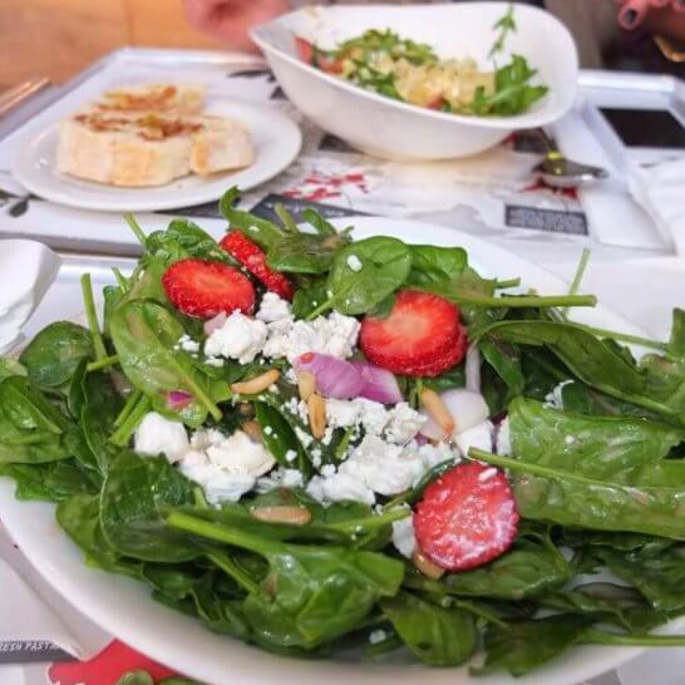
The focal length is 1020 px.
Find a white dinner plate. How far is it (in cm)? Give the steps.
Pixel: (176, 192)
Edges: (23, 185), (299, 147)
Size in the image = sqrt((299 - 23)^2 + (185 - 147)^2) = 279 px
Real size ≈ 18.2 cm
Depth = focal length * real size / size in the image = 1020 * 18.2 / 279 = 66.5 cm
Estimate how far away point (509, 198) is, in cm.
67.6
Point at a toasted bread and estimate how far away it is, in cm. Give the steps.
Pixel: (149, 138)
Edges: (59, 143), (250, 136)
Size in the image = sqrt((250 - 59)^2 + (143 - 136)^2) = 191 px
Real size ≈ 12.5 cm
Depth = focal length * real size / size in the image = 1020 * 12.5 / 191 = 66.8 cm
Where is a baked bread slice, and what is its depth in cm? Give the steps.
Pixel: (126, 148)
Edges: (58, 148), (192, 148)
Size in the image = 192 - 58 = 134 px
Real size ≈ 8.7 cm
Depth = focal length * real size / size in the image = 1020 * 8.7 / 134 = 66.2 cm
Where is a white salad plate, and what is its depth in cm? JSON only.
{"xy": [318, 675], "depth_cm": 36.8}
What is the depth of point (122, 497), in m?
0.394
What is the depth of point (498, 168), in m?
0.712
